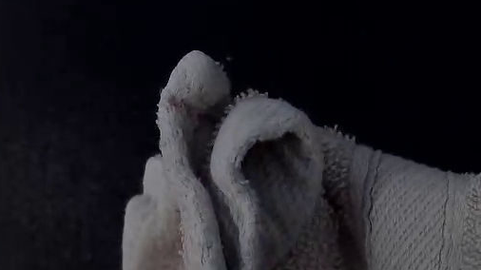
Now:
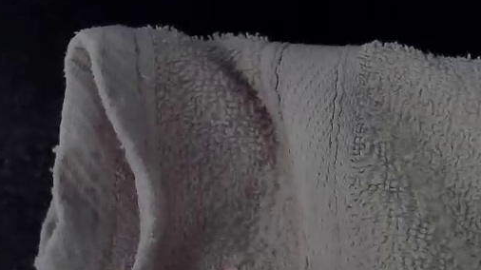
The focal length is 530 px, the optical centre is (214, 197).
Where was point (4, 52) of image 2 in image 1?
[37, 126]
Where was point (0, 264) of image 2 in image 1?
out of view
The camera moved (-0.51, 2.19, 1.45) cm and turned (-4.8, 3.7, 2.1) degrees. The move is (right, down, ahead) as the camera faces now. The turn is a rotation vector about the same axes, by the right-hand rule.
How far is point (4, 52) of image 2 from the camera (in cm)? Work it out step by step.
Match in image 1: (37, 126)
Lens distortion: too large to triangulate
Depth by eye: about 28.3 cm
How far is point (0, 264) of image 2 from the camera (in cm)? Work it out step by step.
Match in image 1: out of view, so can't triangulate
Depth by eye: about 26.1 cm
